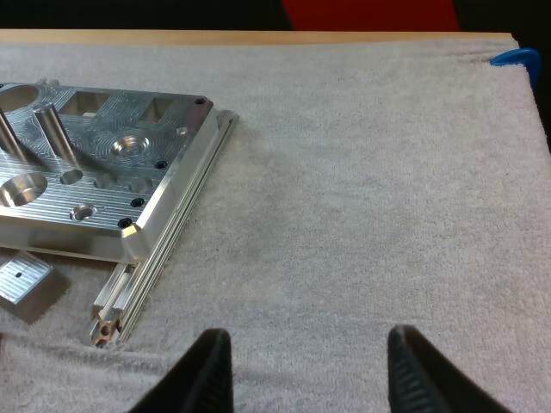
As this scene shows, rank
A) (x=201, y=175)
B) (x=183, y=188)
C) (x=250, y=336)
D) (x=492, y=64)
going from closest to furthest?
(x=250, y=336) < (x=183, y=188) < (x=201, y=175) < (x=492, y=64)

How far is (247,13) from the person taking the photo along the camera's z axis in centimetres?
102.5

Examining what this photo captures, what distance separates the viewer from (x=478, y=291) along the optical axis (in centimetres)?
39.0

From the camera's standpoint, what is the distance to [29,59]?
70.7cm

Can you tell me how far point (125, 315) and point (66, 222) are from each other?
8.3 cm

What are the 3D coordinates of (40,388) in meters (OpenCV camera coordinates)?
(-0.165, 0.118, 0.361)

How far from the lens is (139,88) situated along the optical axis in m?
0.634

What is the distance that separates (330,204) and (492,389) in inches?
7.87

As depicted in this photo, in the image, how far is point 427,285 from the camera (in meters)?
0.397

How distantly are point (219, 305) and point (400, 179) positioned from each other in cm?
20.6

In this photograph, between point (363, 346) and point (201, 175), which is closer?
point (363, 346)

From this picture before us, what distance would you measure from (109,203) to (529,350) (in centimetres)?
31.8

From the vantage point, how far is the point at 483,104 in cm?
55.5

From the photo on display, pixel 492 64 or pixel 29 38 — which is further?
pixel 29 38

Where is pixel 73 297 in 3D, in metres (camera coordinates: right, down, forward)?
(-0.164, 0.065, 0.415)

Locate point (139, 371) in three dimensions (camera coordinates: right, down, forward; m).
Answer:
(-0.098, 0.108, 0.364)

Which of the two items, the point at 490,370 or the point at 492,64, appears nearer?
the point at 490,370

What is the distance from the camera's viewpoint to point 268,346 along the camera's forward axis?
1.215 ft

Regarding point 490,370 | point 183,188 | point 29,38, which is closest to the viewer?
point 490,370

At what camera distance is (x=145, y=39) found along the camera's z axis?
724 mm

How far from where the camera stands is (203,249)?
1.445 feet

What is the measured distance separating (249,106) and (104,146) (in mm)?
187

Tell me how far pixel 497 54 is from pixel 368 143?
0.227 metres
